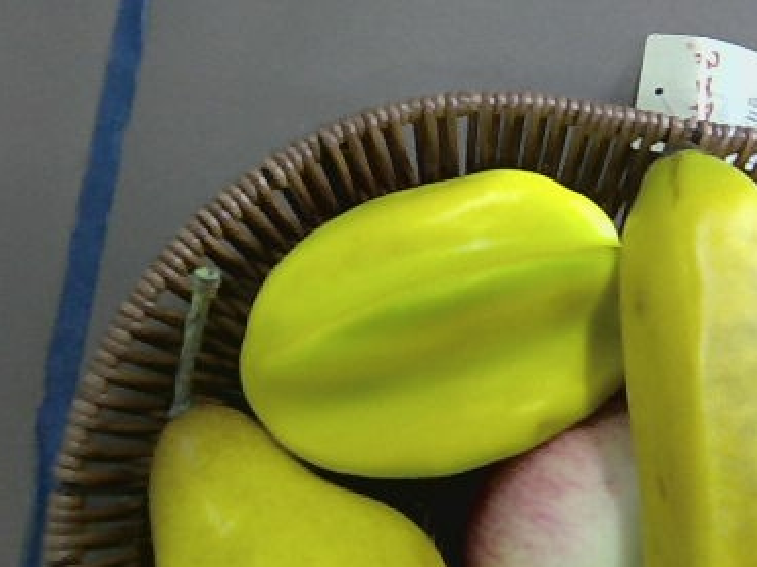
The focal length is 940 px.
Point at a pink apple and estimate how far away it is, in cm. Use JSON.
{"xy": [553, 553], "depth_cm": 20.6}
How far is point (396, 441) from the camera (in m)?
0.217
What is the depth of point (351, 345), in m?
0.216
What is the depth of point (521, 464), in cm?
22.4
